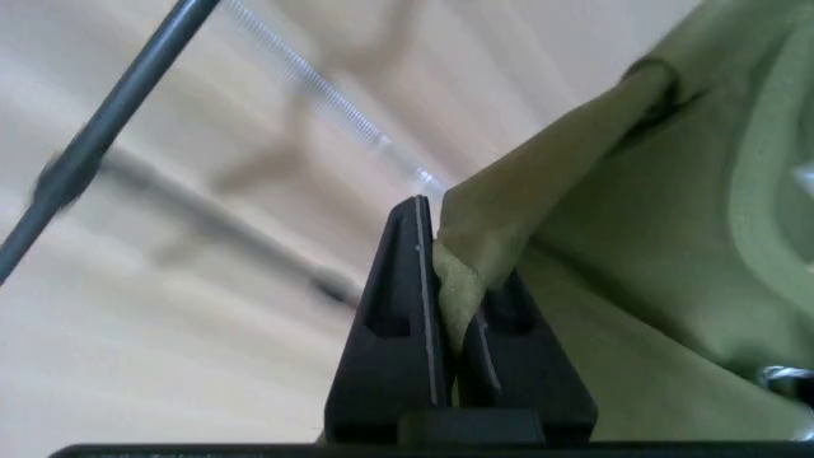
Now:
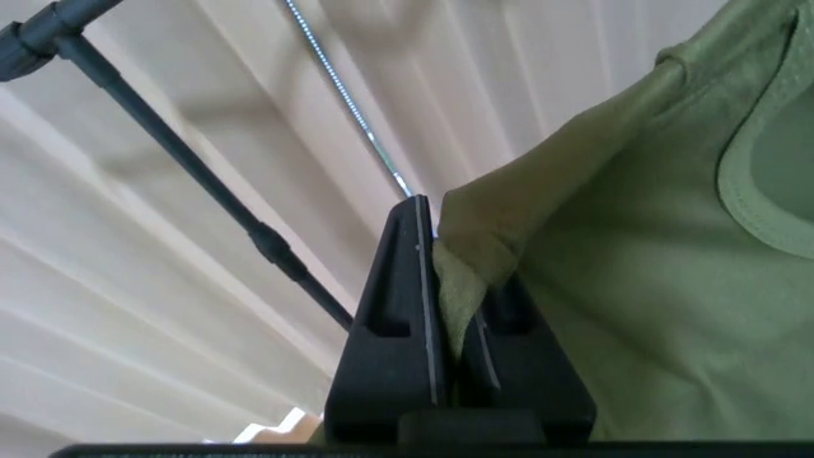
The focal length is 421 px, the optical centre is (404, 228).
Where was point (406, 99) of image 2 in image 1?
[418, 104]
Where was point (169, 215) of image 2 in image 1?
[228, 284]
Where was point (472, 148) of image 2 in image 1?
[496, 130]
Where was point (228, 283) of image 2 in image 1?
[299, 330]
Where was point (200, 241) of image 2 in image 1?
[263, 299]
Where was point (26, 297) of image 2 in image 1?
[124, 394]
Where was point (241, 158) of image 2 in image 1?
[278, 210]
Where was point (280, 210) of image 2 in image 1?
[328, 248]
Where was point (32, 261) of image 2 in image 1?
[121, 361]
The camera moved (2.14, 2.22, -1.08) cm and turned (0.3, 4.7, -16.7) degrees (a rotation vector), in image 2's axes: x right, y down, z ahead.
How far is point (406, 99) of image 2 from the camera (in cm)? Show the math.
Same point in image 1: (418, 104)
Lens distortion: small
Corrected for the turn = (418, 104) rotated by (-0.3, -4.7, 16.7) degrees = (419, 111)
Disparity in x = 419 − 406 = 13 px
Pixels from centre = 419 − 404 = 15 px
Depth = (focal length × move right − pixels from centre × move ahead) ÷ disparity = (421 × 2.14 − 15 × (-1.08)) ÷ 13 = (900.94 − (-16.2)) ÷ 13 = 917.14 ÷ 13 = 70.5 cm
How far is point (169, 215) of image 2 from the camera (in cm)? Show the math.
Same point in image 1: (228, 284)
Lens distortion: small
Corrected for the turn = (228, 284) rotated by (-0.3, -4.7, 16.7) degrees = (177, 228)
Disparity in y = 228 − 215 = 13 px
Pixels from centre = 228 − 228 = 0 px
Depth = (focal length × move down − pixels from centre × move ahead) ÷ disparity = (421 × 2.22 − 0 × (-1.08)) ÷ 13 = (934.62 − 0) ÷ 13 = 934.62 ÷ 13 = 71.9 cm
